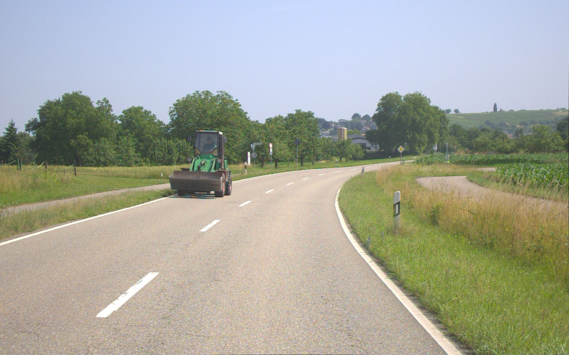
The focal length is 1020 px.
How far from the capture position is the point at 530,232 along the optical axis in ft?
48.1

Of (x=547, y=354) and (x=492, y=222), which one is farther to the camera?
(x=492, y=222)

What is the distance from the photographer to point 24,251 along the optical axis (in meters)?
16.4

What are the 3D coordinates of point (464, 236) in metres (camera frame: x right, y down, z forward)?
(3.59, 1.23, 20.01)

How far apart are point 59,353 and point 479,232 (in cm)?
1133

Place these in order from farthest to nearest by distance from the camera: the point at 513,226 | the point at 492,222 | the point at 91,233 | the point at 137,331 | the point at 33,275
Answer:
the point at 91,233
the point at 492,222
the point at 513,226
the point at 33,275
the point at 137,331

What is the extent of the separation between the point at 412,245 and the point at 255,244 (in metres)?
3.52

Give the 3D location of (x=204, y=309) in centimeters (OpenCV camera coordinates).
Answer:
(-83, 143, 1076)

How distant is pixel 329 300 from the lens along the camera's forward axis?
38.1ft

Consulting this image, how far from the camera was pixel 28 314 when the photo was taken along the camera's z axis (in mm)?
10054

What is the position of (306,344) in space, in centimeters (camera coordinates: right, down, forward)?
(21, 146, 874)

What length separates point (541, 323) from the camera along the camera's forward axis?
9.15m

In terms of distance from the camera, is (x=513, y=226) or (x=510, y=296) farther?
(x=513, y=226)

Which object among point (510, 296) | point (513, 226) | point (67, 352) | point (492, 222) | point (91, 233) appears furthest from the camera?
point (91, 233)

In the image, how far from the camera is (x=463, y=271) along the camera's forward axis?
12767 millimetres

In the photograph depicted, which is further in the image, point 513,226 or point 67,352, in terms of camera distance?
point 513,226

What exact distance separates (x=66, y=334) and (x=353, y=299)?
3914 millimetres

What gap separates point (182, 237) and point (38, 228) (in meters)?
2.90

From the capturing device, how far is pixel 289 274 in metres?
14.2

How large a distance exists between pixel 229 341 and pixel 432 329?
2.08 m

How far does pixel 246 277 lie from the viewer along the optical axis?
536 inches

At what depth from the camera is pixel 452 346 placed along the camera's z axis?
345 inches

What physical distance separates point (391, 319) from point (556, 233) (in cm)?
450
